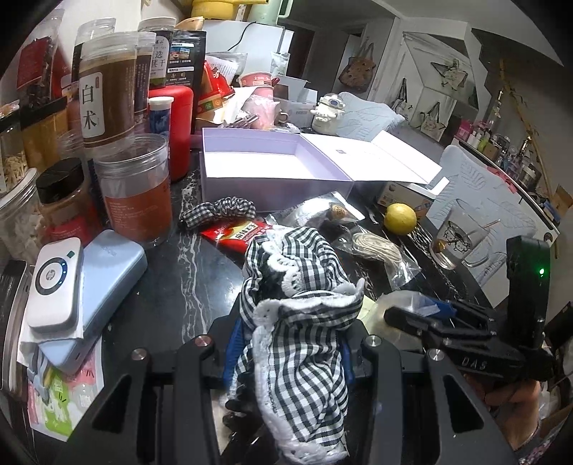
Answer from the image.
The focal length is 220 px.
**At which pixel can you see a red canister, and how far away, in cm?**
(178, 125), 26 cm

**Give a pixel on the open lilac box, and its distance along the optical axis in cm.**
(265, 161), 44 cm

